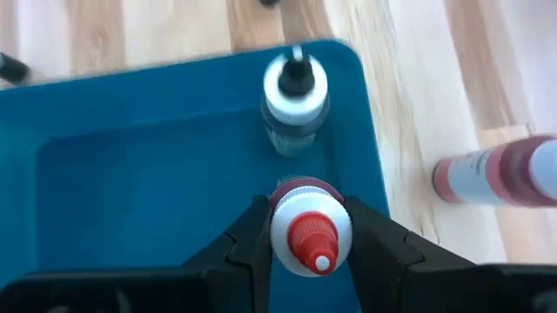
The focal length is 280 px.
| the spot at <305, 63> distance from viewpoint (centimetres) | 11 |
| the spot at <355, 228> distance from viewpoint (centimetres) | 9 |
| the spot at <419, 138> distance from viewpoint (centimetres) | 21 |
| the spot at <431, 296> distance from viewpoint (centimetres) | 5 |
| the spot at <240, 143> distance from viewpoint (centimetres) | 21 |
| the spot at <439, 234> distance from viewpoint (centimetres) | 20 |
